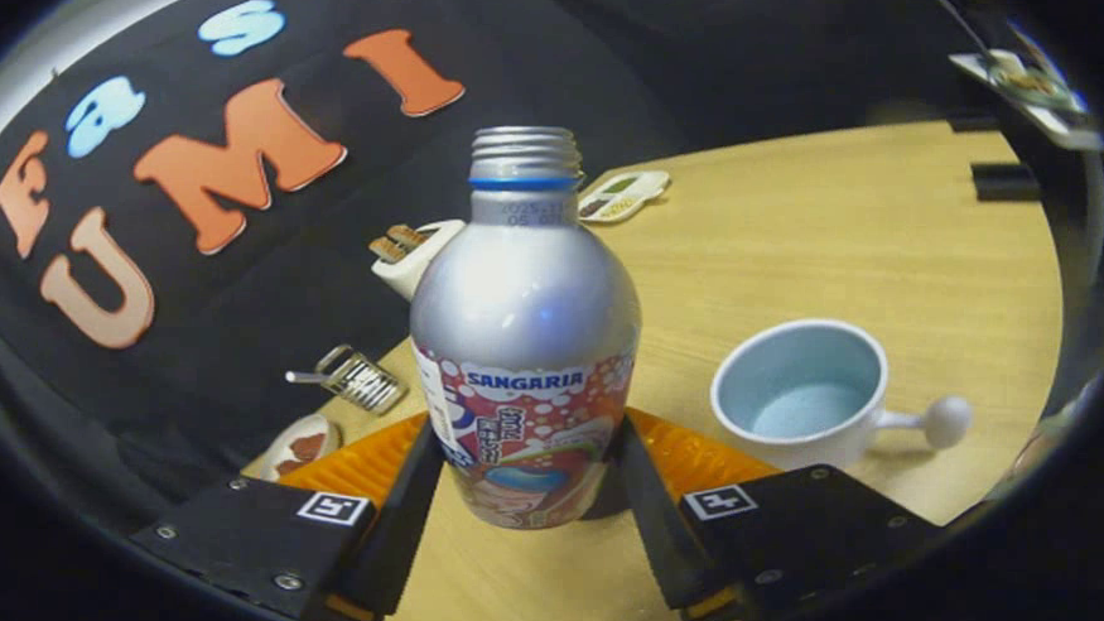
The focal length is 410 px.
Q1. The bottle near 528,314 is how far from the white ceramic cup near 801,380? [cm] A rough figure will do. Just the number.
A1. 16

Q2. Looking at the picture, what's the actual width of the bottle? [cm] A rough figure will do. Just the number.
A2. 6

Q3. Depth of the white ceramic cup near 801,380 from the viewer? [cm] A rough figure will do. Just the number.
A3. 16

